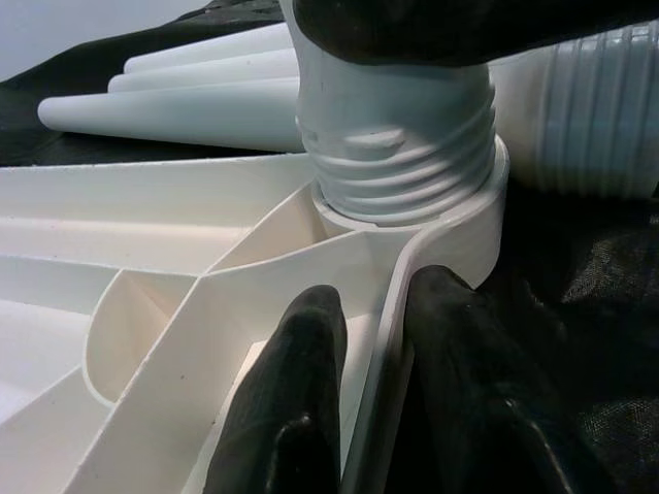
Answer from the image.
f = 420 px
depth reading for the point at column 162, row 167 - 19.8cm
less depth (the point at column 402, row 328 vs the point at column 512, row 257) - the point at column 402, row 328
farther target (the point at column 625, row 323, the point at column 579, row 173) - the point at column 579, row 173
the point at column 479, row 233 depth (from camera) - 11.2cm
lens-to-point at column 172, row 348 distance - 11.9cm
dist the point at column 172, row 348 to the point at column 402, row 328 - 6.6cm
